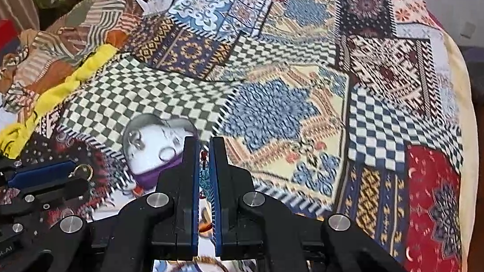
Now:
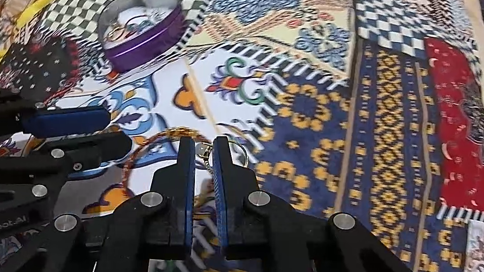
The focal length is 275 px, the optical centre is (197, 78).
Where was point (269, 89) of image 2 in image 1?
hidden
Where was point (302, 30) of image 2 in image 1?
[299, 164]
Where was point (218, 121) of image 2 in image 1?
hidden
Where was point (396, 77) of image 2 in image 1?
[375, 194]
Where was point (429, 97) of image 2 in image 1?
[401, 209]
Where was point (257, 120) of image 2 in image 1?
hidden
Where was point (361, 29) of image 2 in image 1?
[350, 151]
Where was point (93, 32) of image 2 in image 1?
[115, 142]
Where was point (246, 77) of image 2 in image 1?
hidden
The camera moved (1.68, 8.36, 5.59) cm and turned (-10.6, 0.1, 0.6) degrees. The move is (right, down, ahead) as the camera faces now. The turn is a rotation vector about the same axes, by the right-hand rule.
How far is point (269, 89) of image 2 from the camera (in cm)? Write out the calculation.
Same point in image 1: hidden, so can't triangulate
Depth by eye ~ 20.1 cm
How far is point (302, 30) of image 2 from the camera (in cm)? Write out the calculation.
Same point in image 1: (299, 164)
Lens distortion: too large to triangulate
Depth by eye ~ 23.2 cm
